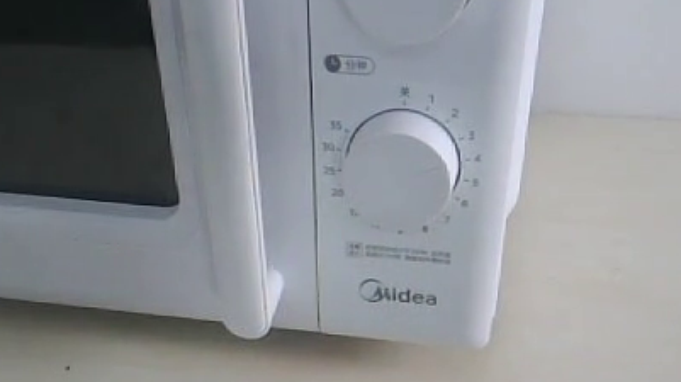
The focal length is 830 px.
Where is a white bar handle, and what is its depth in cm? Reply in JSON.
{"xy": [221, 191], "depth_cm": 32.8}
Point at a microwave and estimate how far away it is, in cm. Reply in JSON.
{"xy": [258, 138], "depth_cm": 33.9}
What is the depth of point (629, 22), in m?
0.60
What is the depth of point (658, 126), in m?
0.63
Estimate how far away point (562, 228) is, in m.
0.51
